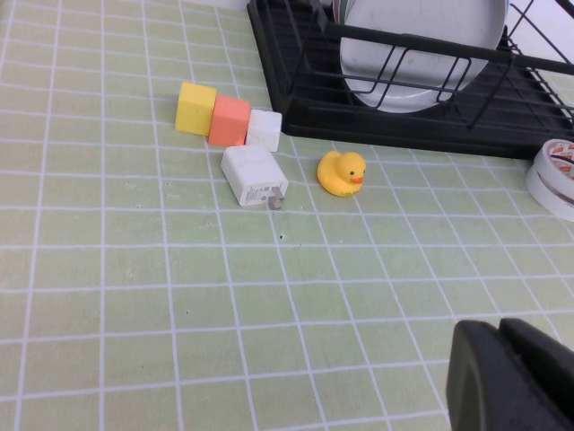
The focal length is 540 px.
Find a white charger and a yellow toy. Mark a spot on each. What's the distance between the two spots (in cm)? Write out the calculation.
White charger: at (257, 181), depth ≈ 48.2 cm
Yellow toy: at (195, 103), depth ≈ 52.3 cm
Difference in the image plane ≈ 9.9 cm
Depth difference = 52.3 − 48.2 = 4.1 cm
Straight-line distance = √(difference in the image plane² + depth difference²) = √(9.9² + 4.1²) = 10.7 cm
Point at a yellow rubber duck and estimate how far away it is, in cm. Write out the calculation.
Location: (339, 171)
Edges: (317, 172), (363, 176)
Size in pixels = √((363 − 317)² + (176 − 172)²) = 46 px
Actual size ≈ 4.7 cm
Depth = focal length × actual size / size in pixels = 540 × 4.7 / 46 = 55.2 cm
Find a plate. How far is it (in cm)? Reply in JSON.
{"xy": [473, 22], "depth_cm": 63.9}
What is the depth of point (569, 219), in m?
0.612
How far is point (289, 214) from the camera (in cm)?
50.3
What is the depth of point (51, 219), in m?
0.430
